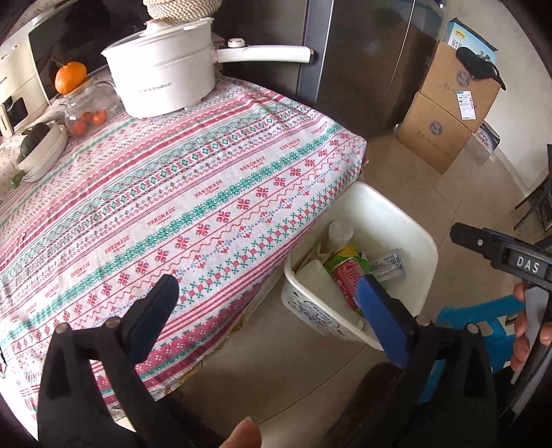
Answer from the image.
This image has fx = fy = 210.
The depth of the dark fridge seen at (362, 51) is 39 cm.
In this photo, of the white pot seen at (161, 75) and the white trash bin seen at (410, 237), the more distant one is the white trash bin.
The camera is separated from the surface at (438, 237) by 61 cm.
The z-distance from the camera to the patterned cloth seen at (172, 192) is 26 cm.
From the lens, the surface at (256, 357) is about 42 cm away.
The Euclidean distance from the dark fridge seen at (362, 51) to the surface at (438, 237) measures 69 cm.
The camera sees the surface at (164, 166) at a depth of 29 cm.
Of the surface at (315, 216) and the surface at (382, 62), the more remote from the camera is the surface at (382, 62).
